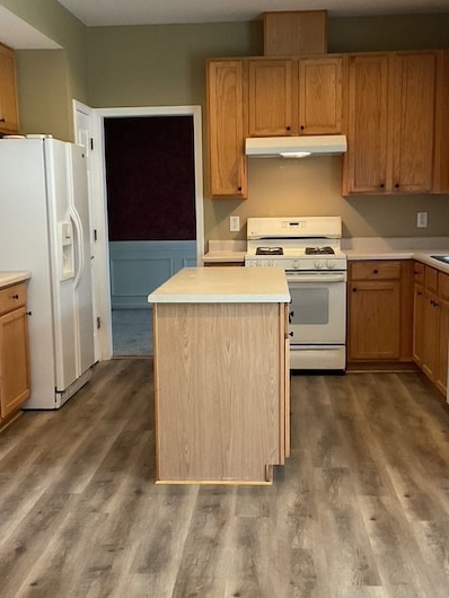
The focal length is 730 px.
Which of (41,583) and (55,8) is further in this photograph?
(55,8)

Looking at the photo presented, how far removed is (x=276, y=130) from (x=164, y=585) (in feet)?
12.4

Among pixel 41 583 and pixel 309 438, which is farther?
pixel 309 438

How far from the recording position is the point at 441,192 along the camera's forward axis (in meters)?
5.53

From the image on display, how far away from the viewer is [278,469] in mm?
3514

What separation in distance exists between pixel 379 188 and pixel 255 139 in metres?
1.00

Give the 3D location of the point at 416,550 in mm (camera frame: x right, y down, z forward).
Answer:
(706, 922, 2688)

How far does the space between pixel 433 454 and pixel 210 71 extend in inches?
128

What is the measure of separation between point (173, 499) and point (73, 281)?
2.20m

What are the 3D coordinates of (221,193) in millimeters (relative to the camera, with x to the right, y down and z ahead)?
(-22, -804, 5629)

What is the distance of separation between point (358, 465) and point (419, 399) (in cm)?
131

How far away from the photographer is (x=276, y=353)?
327 centimetres

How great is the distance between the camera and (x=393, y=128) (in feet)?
17.9

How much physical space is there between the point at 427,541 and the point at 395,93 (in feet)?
11.9

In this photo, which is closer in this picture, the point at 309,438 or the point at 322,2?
the point at 309,438

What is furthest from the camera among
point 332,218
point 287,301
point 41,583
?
point 332,218

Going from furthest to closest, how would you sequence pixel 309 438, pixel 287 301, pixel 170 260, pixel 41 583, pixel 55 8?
pixel 170 260
pixel 55 8
pixel 309 438
pixel 287 301
pixel 41 583

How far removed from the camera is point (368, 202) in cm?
581

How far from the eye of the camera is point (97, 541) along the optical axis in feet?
9.18

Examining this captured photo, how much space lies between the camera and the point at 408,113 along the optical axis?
17.8ft

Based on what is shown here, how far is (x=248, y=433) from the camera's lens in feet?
10.9

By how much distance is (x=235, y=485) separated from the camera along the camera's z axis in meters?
3.33

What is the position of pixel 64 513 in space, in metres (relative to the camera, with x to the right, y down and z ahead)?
(-0.67, 0.90, 3.05)
